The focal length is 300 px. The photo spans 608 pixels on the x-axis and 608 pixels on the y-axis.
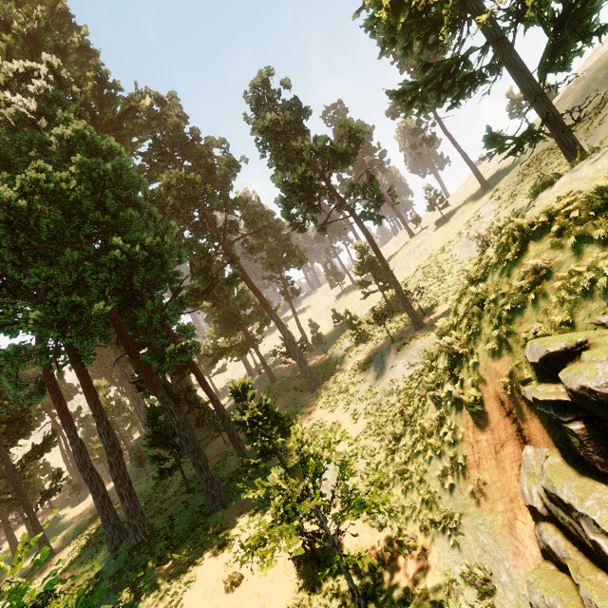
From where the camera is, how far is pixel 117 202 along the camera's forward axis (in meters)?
20.0

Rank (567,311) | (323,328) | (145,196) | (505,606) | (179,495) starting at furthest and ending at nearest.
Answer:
(323,328) → (145,196) → (179,495) → (505,606) → (567,311)

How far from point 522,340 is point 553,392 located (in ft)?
6.51

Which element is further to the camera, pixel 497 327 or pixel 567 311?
pixel 497 327

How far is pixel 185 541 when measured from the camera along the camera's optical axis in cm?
1539

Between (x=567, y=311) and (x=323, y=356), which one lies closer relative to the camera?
(x=567, y=311)

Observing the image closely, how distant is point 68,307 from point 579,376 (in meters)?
19.7

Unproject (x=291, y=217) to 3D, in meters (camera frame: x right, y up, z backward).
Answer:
(-0.98, 6.63, -23.17)

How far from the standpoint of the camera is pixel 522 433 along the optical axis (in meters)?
6.97

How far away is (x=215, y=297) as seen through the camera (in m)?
36.3

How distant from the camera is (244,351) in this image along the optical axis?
135 ft

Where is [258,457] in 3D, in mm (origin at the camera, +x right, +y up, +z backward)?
(-2314, -7866, -15586)

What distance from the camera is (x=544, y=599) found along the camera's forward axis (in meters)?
5.32

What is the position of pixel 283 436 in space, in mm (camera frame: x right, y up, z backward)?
(-1087, -7050, -16172)

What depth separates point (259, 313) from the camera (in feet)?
132

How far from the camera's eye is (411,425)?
1195cm

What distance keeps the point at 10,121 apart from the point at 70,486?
44247 millimetres

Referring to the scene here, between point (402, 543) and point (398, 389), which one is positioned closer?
point (402, 543)

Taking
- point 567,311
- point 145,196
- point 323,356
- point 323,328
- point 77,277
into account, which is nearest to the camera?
point 567,311

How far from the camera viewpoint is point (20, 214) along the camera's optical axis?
1529 cm

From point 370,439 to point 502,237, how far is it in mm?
11635

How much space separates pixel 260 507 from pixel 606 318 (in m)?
15.9

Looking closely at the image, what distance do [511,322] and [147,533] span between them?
19.5m
